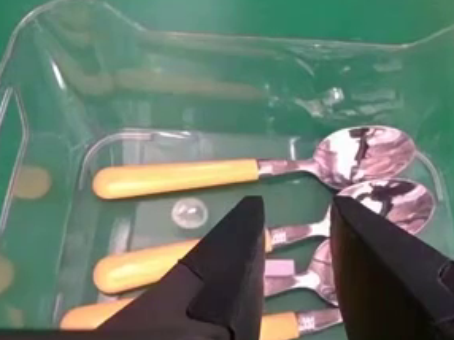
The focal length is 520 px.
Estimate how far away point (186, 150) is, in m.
0.327
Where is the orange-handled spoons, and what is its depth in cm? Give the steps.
Pixel: (199, 177)
Edges: (104, 198), (415, 146)
Size in the image = √((415 − 104)² + (198 − 146)²) = 315 px
Physical size ≈ 18.8 cm
Depth = focal length × physical size / size in the image = 520 × 18.8 / 315 = 31.0 cm
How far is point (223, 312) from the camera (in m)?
0.061
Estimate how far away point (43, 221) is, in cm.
27.6
